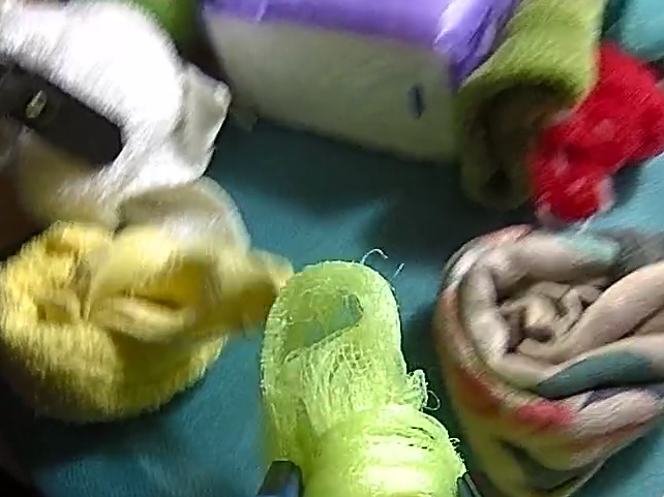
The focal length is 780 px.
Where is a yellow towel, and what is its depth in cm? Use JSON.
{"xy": [109, 323], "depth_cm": 21.2}
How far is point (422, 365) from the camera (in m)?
0.235
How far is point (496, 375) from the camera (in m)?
0.194
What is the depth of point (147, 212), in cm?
24.5
